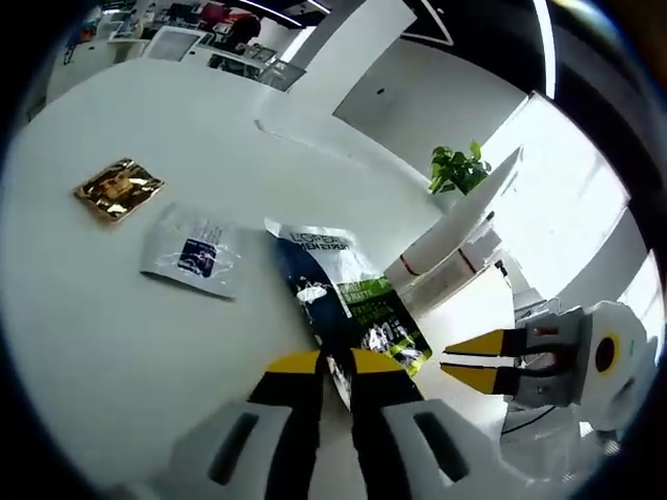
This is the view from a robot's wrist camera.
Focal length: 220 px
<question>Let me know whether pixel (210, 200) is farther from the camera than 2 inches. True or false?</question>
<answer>true</answer>
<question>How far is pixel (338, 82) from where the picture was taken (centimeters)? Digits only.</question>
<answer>219.5</answer>
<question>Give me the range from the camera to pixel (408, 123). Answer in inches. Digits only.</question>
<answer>96.4</answer>
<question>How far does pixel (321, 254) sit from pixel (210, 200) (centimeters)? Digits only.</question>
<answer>10.3</answer>
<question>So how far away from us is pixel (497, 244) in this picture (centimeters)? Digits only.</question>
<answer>15.1</answer>
